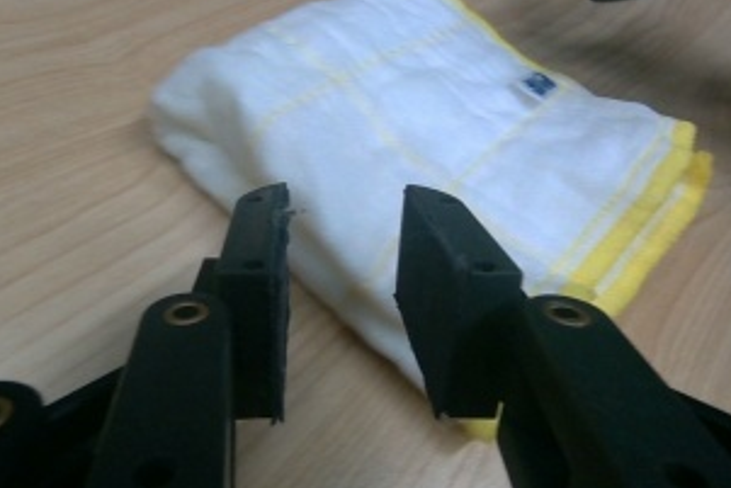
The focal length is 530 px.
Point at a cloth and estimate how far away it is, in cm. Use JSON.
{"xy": [372, 95], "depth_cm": 16.0}
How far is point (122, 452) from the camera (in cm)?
5.1
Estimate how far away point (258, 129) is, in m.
0.141
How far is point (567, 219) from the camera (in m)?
0.151
